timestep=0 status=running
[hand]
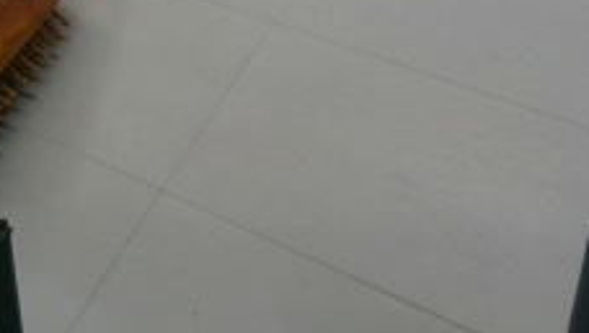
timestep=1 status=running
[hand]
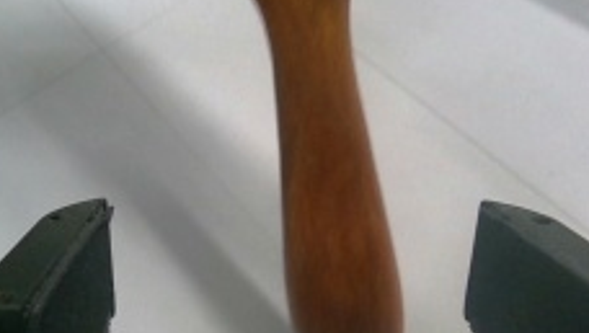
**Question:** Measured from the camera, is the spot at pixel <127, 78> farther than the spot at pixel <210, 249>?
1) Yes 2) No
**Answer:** 1

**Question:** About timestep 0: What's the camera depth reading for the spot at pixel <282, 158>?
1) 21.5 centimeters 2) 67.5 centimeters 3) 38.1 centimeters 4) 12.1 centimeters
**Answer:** 1

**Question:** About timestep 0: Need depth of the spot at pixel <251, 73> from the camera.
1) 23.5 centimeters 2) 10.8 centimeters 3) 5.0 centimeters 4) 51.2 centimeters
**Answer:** 1

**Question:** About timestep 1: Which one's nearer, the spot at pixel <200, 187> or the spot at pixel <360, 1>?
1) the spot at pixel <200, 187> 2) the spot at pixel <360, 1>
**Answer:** 1

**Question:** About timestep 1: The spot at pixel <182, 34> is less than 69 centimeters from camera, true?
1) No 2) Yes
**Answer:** 2

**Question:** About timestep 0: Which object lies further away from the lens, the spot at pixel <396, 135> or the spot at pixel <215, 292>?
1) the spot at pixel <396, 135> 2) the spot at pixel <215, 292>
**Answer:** 1

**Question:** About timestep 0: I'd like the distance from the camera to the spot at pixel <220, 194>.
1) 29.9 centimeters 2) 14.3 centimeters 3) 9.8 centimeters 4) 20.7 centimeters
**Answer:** 4

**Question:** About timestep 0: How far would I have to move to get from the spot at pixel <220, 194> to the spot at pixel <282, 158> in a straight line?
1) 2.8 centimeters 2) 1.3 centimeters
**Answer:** 1

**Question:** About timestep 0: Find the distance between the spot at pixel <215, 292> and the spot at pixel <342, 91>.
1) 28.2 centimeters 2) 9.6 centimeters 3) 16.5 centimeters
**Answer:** 2

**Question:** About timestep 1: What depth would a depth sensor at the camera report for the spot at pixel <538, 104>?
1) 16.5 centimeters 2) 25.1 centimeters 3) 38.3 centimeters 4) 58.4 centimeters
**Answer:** 2

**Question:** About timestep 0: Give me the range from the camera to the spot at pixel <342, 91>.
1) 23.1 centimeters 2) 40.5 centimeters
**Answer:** 1

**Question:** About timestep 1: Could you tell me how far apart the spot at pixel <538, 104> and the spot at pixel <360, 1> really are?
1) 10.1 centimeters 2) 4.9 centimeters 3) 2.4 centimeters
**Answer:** 1

